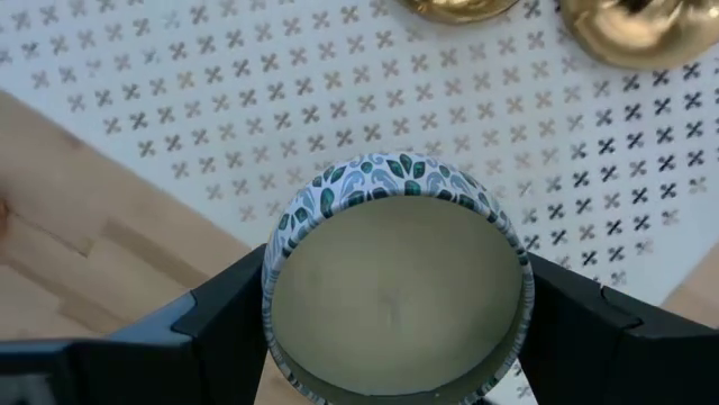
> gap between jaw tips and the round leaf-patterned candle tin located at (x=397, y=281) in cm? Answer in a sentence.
The round leaf-patterned candle tin located at (x=397, y=281) is 2.5 centimetres away.
